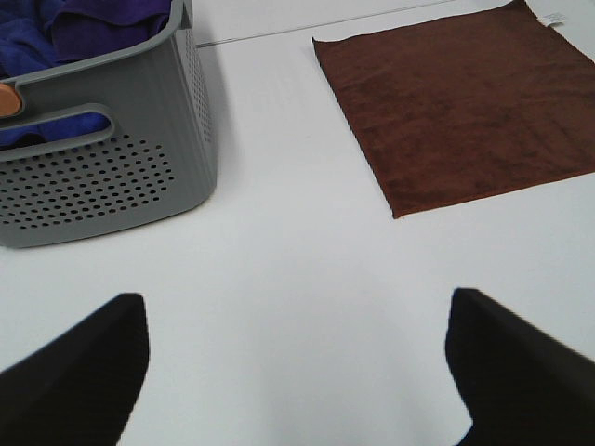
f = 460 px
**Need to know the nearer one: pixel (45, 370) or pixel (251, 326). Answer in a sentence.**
The nearer one is pixel (45, 370).

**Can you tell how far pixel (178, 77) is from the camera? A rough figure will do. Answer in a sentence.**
Pixel (178, 77) sits about 368 millimeters away.

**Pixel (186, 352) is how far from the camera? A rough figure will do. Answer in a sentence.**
It's roughly 383 millimeters from the lens.

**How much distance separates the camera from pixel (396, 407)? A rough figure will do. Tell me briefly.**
Estimated at 342 millimeters.

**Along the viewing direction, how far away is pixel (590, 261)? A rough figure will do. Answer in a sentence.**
That's 407 millimeters.

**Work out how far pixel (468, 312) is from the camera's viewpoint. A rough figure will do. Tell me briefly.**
108 millimeters, roughly.

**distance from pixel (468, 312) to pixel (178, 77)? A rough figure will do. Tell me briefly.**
Close to 319 millimeters.

